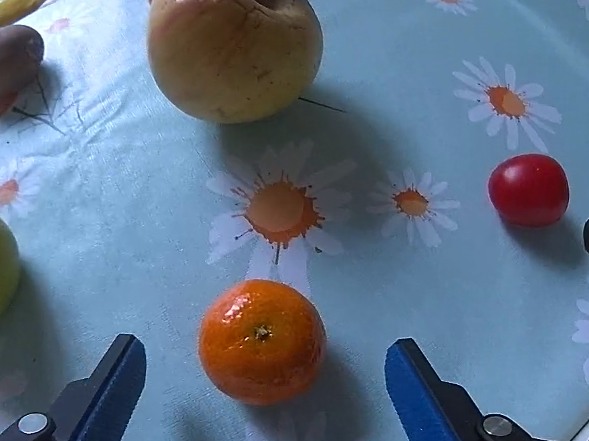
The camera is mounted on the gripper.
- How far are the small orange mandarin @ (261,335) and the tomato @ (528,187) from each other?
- 4.4 inches
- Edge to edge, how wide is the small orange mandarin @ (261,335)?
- 1.4 inches
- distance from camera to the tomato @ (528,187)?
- 5.1 inches
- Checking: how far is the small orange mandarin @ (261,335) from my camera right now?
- 4.1 inches
